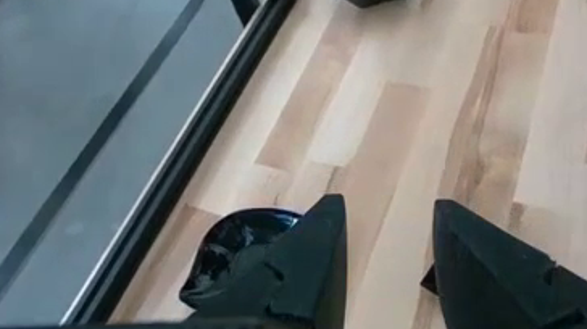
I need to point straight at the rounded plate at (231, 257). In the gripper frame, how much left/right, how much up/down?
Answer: left by 98 mm, then down by 170 mm
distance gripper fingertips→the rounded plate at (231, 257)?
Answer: approximately 310 mm
